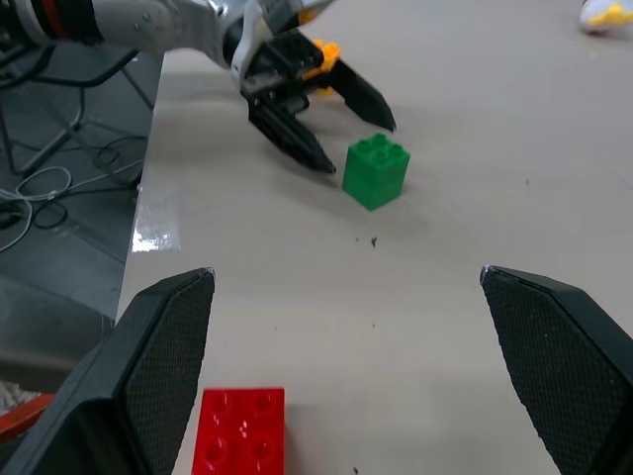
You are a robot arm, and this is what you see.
Give me the range from the camera to pixel (282, 371). Use mm. Digits only.
=> 186
Work out how far pixel (363, 330) is from the camera's viewpoint. Use mm. Digits only.
=> 204
Give me the depth of pixel (109, 15). Use mm. Digits only.
=> 276
What's the range from the camera to pixel (238, 72)? Use mm. Digits only.
=> 279
checking depth order, pixel (193, 362) or pixel (50, 326) nearer the camera?
=> pixel (193, 362)
What is the depth value of pixel (197, 285)? Use mm. Digits only.
=> 88
